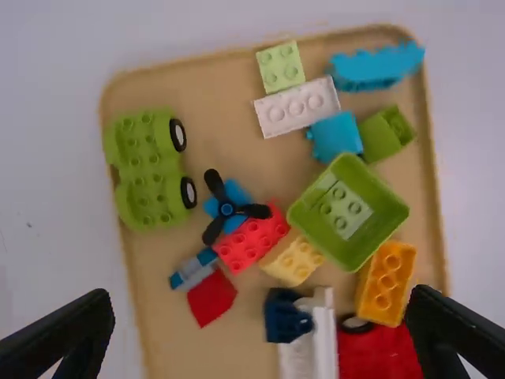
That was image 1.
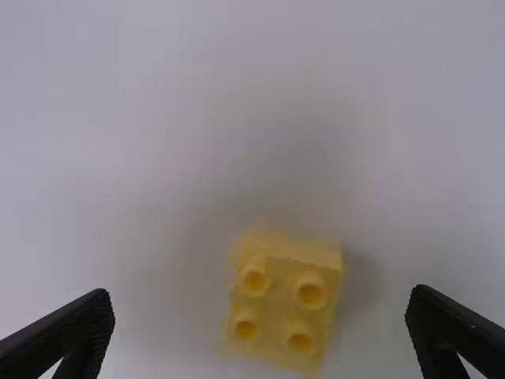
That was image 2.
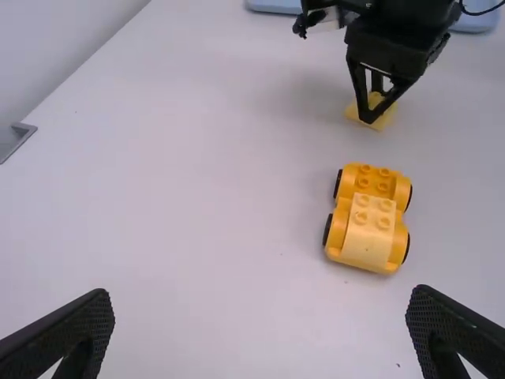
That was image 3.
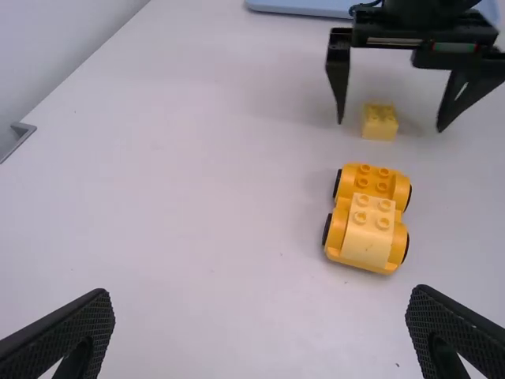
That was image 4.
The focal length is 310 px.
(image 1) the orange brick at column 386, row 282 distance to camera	244 mm
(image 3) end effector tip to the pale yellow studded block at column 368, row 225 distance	147 mm
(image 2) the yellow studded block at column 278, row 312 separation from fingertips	6 mm
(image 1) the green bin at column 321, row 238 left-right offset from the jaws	right by 46 mm
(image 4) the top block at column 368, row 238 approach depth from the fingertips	110 mm
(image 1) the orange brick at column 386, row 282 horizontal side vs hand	right
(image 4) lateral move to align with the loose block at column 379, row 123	right by 120 mm
